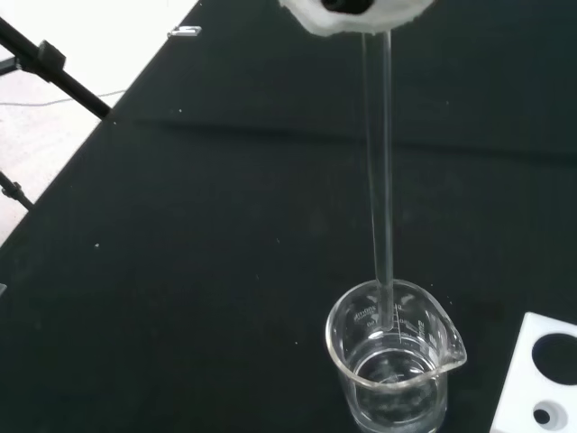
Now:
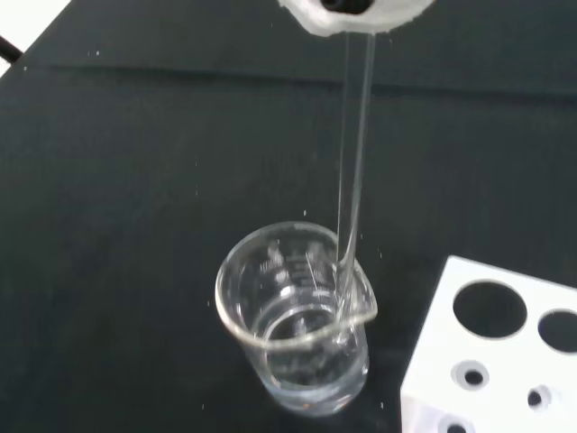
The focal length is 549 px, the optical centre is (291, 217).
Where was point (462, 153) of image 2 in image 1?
[522, 209]
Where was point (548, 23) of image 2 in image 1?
out of view
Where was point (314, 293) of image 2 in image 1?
[401, 338]
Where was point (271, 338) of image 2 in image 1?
[359, 377]
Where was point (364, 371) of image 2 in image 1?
[445, 408]
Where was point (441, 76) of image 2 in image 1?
[497, 135]
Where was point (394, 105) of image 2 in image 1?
[455, 162]
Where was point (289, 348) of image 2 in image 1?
[395, 390]
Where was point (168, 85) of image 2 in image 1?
[245, 141]
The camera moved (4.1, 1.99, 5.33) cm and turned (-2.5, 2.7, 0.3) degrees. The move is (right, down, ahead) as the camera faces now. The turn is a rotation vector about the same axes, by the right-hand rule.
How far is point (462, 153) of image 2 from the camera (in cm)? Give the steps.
Match in image 1: (522, 209)
Lens distortion: small
Corrected for the turn = (522, 209) rotated by (2.5, -2.7, -0.3) degrees = (492, 184)
Shift in y = 184 - 153 = 31 px
Pixels from centre = 184 - 217 = -33 px
Depth = (focal length * move down - pixels from centre * move ahead) / shift = (549 * 1.99 - (-33) * 5.33) / 31 = (1092.51 - (-175.89)) / 31 = 1268.4 / 31 = 40.9 cm
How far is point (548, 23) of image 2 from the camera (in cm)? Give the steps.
Match in image 1: out of view, so can't triangulate
Estimated depth ~ 48.2 cm
